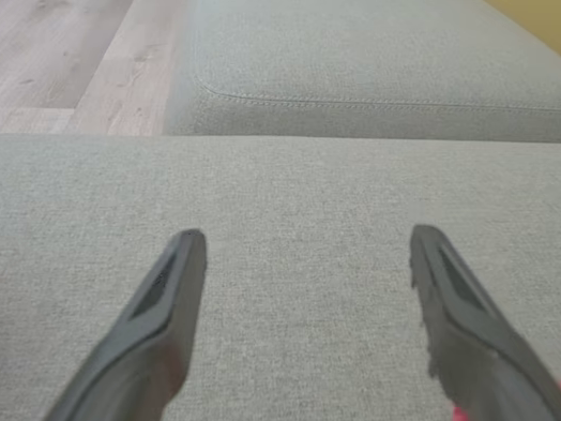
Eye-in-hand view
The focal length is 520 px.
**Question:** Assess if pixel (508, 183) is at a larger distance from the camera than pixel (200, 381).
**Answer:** Yes

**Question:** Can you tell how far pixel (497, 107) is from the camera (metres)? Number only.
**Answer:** 0.600

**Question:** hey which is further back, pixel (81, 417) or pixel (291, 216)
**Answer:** pixel (291, 216)

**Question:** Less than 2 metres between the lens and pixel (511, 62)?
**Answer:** Yes

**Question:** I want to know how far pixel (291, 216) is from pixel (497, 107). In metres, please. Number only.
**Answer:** 0.394

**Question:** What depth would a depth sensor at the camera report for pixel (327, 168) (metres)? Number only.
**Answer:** 0.381

